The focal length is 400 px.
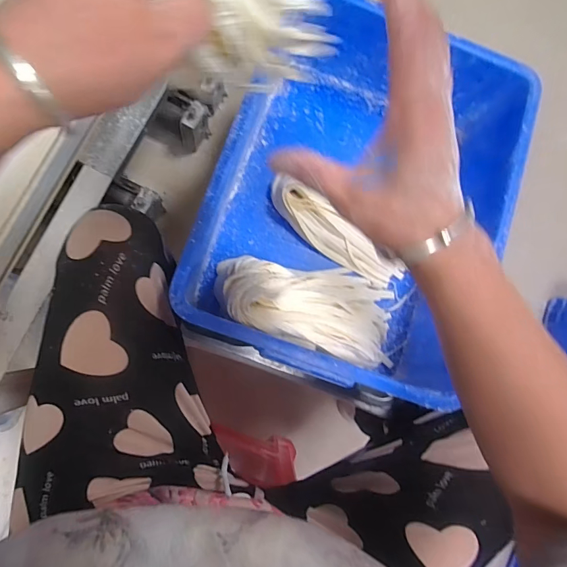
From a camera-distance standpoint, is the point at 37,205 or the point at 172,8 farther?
the point at 37,205

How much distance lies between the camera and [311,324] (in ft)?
1.486

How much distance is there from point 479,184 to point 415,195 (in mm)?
369

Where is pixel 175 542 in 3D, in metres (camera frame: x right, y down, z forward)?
(-0.054, 0.128, 0.195)

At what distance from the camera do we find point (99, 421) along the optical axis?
1.235ft

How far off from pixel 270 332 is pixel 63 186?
1.095 feet

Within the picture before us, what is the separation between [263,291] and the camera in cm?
41.8

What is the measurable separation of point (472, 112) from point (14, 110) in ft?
1.969

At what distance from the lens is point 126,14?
0.146m

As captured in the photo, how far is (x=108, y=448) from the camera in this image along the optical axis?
1.248 feet

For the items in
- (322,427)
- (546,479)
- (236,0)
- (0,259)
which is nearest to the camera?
(236,0)

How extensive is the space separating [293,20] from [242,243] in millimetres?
280

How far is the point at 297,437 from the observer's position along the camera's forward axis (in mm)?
953

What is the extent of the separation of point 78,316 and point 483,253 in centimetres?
34.6

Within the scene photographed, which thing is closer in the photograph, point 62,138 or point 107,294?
point 107,294

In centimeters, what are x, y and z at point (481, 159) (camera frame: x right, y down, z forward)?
(26.2, -16.7, 54.8)

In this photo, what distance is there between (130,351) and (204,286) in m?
0.149

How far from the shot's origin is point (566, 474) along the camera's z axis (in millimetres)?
255

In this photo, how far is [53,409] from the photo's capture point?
0.368m

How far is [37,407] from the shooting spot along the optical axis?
374 mm

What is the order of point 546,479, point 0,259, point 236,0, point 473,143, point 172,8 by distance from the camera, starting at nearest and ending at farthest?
point 172,8 < point 236,0 < point 546,479 < point 0,259 < point 473,143

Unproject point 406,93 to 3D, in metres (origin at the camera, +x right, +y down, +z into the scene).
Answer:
(0.063, -0.099, 0.209)

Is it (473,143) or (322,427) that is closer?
(473,143)
